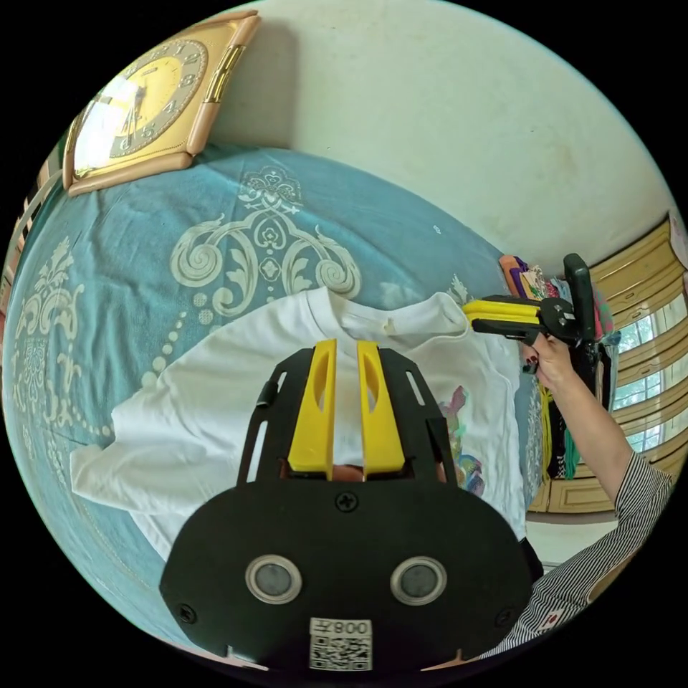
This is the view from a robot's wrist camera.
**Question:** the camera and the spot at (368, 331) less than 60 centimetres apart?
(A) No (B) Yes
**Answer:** B

